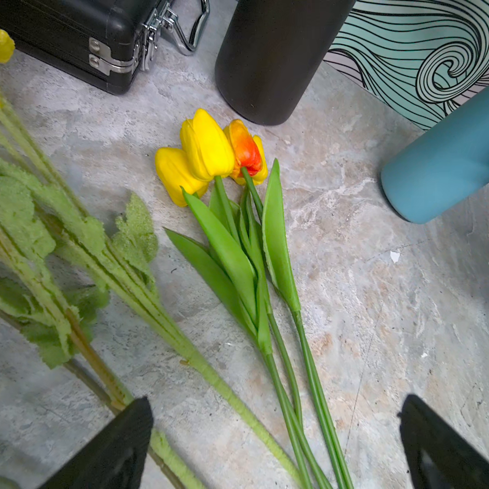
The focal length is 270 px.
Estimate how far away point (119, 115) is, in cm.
24.4
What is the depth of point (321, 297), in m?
0.276
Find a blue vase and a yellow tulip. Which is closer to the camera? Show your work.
Blue vase: pixel (474, 145), depth: about 29.6 cm
Yellow tulip: pixel (203, 138), depth: about 19.4 cm
Compare the depths: 19.4 < 29.6
Closer to the camera: yellow tulip
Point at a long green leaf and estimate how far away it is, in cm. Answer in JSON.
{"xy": [274, 225], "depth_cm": 23.0}
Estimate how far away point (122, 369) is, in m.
0.177
